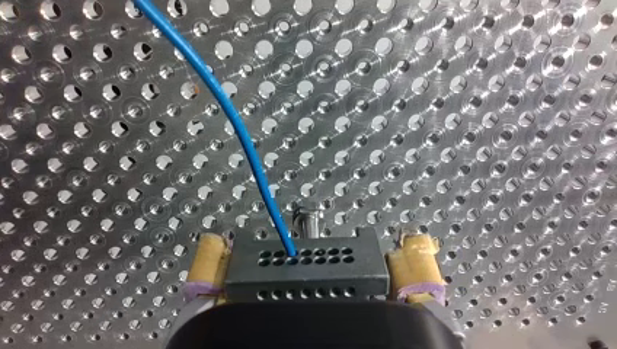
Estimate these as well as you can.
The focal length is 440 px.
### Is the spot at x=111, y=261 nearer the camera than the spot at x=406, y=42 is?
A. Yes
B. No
B

